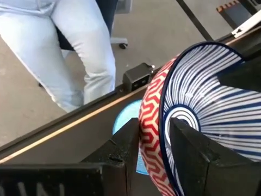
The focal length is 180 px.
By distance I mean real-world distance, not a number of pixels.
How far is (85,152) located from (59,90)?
484 millimetres

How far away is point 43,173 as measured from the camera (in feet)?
0.117

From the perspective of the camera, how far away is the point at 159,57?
130.9 cm

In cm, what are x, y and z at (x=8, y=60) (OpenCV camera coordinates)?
(-80.3, -25.0, 121.1)

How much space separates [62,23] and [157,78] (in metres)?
0.639

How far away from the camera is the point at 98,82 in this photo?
0.703 meters

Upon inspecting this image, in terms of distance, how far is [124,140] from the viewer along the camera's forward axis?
75 mm

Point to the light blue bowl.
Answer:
[125,121]

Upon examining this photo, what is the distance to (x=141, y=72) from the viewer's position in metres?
0.323

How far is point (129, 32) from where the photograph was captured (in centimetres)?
135.8

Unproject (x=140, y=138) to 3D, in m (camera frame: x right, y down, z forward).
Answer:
(0.006, 0.023, 0.103)

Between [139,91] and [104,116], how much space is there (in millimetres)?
85

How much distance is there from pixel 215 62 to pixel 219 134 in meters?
0.065

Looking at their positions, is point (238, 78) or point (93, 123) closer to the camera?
point (238, 78)

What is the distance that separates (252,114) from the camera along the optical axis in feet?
0.482

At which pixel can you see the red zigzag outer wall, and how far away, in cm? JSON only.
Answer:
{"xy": [149, 117], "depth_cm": 9.8}

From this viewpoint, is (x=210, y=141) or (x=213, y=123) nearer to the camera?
(x=210, y=141)

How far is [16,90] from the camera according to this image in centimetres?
114.7

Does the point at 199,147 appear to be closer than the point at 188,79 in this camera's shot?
Yes
